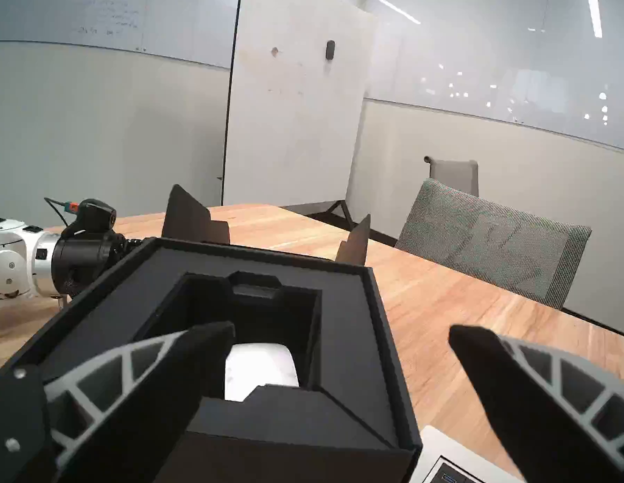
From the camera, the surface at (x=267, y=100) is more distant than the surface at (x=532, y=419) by 200 centimetres.
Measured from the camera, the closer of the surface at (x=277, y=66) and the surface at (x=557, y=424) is the surface at (x=557, y=424).
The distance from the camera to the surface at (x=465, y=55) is 221 centimetres.
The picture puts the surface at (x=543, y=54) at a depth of 186 centimetres.
